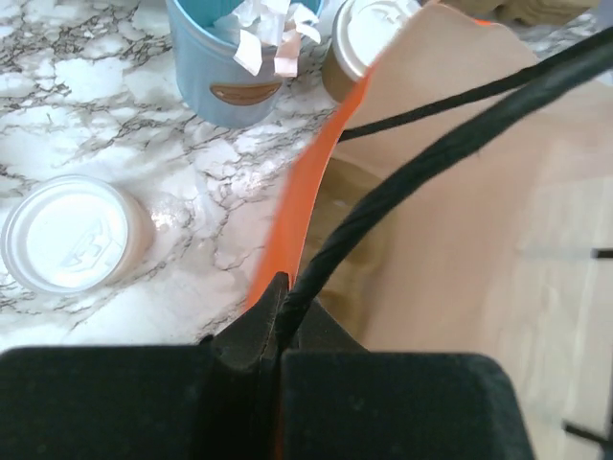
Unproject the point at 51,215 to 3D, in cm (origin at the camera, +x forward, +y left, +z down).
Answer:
(29.9, 20.8, -1.6)

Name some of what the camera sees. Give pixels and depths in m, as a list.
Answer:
- takeout coffee (366, 38): 0.317 m
- light-blue cup (224, 67): 0.258 m

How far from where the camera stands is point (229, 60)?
0.247 metres

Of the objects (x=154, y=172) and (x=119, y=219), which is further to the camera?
(x=154, y=172)

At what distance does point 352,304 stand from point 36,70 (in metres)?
0.362

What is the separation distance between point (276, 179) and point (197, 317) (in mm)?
160

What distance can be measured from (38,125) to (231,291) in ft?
0.762

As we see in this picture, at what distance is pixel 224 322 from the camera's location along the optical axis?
37.4 cm

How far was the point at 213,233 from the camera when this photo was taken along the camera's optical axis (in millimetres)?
374

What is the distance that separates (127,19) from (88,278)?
251 millimetres

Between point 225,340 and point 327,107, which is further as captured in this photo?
point 327,107

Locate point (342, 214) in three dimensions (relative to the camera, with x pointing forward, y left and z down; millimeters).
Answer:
(371, -33, -20)

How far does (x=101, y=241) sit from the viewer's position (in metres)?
0.300

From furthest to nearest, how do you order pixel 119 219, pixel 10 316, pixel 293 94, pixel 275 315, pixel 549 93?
pixel 293 94
pixel 10 316
pixel 119 219
pixel 275 315
pixel 549 93

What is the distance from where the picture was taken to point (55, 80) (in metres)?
0.340

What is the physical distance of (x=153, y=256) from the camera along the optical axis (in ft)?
1.176

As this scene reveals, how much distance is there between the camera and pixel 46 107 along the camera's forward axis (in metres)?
0.338

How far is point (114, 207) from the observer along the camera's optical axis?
0.986 feet
